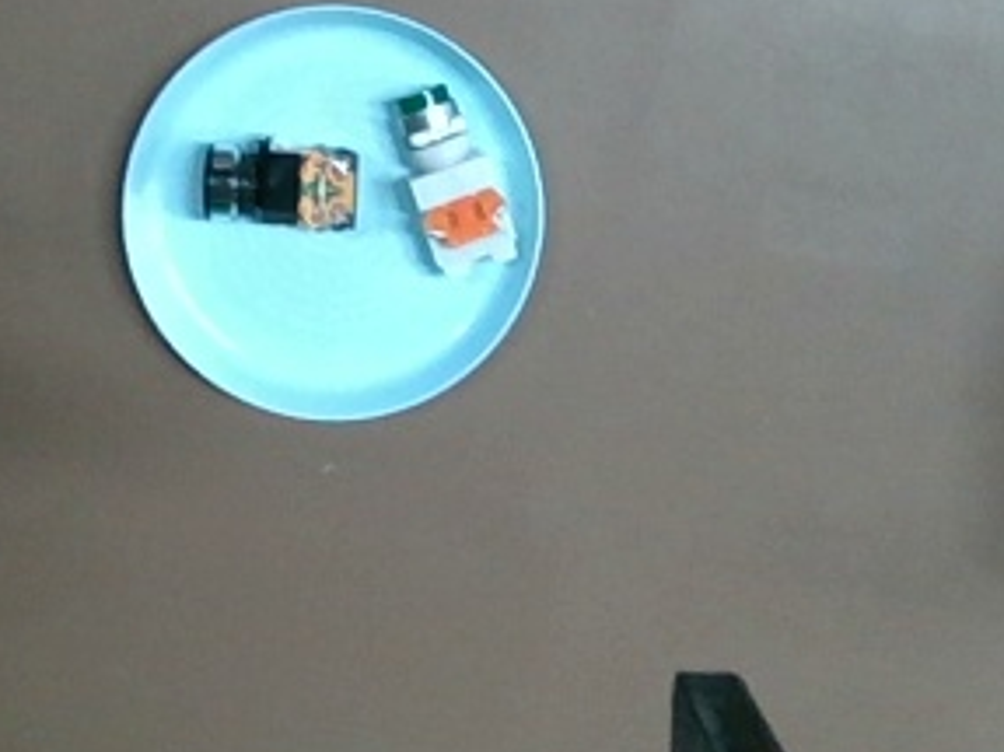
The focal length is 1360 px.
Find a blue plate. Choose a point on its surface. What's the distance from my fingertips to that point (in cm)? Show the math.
Where the fingertips would meet: at (280, 709), depth ≈ 16.4 cm
Blue plate: at (309, 323), depth ≈ 61.5 cm
Ahead = object depth − fingertip depth = 61.5 − 16.4 = 45.1 cm
Right of the fingertips ≈ -1.5 cm
Down from the fingertips ≈ -0.5 cm
Distance = √(ahead² + right² + down²) = √(45.1² + (-1.5)² + (-0.5)²) = 45.1 cm
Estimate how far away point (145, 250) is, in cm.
60.2
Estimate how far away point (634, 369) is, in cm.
62.2
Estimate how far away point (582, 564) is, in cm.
63.5
